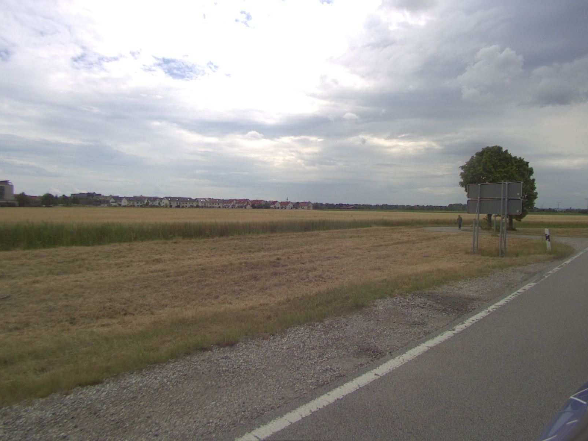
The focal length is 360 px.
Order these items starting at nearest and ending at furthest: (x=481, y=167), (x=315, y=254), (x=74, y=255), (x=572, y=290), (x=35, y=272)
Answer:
(x=572, y=290), (x=35, y=272), (x=74, y=255), (x=315, y=254), (x=481, y=167)

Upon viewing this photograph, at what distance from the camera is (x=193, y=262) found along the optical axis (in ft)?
35.9

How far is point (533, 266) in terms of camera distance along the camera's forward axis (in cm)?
1082

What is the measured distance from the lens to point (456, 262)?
12.0 m

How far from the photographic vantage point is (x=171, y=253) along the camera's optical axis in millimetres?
12793

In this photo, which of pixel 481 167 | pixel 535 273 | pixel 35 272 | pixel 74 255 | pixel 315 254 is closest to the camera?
pixel 35 272

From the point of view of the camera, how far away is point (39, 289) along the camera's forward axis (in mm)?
6962

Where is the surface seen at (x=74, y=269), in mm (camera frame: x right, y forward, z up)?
(-5817, 9575, -1261)

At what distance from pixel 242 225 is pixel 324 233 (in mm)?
5474

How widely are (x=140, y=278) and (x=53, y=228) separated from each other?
9.66 metres

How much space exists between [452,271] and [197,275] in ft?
21.2

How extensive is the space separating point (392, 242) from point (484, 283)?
11089 millimetres

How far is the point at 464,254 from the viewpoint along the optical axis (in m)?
14.5

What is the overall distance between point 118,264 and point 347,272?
670 centimetres

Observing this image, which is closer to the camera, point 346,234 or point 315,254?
point 315,254

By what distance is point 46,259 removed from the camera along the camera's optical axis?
11.0 meters

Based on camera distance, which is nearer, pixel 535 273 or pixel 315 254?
pixel 535 273

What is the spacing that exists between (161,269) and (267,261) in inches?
122

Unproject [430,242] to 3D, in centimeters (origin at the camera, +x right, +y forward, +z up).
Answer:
(728, 1952, -115)

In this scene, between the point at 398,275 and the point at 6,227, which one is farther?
the point at 6,227

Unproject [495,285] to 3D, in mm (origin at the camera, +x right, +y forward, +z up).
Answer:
(4360, 7988, -1353)

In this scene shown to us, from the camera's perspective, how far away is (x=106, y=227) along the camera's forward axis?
17.0 metres

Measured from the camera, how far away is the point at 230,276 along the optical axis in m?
8.66
